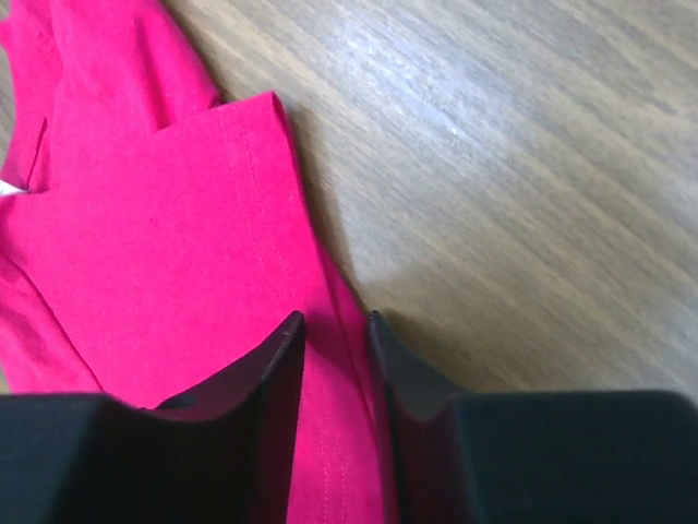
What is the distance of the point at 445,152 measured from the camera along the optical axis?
131mm

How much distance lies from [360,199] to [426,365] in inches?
2.71

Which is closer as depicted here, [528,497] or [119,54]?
[528,497]

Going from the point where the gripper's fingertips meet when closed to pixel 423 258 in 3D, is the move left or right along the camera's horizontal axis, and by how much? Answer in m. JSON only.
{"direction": "right", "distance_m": 0.029}

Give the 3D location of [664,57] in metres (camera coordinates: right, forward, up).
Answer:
(0.076, 0.103, 0.050)

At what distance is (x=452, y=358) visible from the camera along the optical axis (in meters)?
0.142

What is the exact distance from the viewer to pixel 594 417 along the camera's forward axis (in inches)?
1.30

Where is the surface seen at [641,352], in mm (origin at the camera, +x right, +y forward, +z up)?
(79, 116, -24)

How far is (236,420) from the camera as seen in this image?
6.3cm

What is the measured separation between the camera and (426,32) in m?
0.127

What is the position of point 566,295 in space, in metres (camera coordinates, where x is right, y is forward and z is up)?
(0.062, 0.122, -0.009)

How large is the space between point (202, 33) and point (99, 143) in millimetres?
66

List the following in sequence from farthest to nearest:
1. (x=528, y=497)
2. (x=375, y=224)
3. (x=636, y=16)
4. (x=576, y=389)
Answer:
1. (x=375, y=224)
2. (x=576, y=389)
3. (x=636, y=16)
4. (x=528, y=497)

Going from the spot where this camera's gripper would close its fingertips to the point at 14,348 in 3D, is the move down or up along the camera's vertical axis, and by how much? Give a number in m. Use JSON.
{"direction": "down", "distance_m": 0.032}

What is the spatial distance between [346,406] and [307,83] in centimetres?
11.5

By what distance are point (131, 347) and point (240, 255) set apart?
0.303 ft

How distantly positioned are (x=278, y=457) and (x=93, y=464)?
6.5 cm

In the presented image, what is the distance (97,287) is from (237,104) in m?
0.126

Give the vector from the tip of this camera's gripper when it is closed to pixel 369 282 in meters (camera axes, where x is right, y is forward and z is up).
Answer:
(0.012, 0.002, 0.013)

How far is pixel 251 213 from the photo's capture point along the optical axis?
0.160 meters

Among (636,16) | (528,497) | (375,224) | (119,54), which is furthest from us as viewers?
(119,54)

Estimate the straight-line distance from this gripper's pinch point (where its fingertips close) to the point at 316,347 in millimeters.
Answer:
14

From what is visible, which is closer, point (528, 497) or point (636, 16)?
point (528, 497)

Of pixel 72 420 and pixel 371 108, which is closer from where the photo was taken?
pixel 72 420

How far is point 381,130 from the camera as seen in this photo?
0.139 m

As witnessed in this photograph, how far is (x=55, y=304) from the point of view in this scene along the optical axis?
0.235m

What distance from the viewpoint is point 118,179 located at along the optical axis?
18.5cm
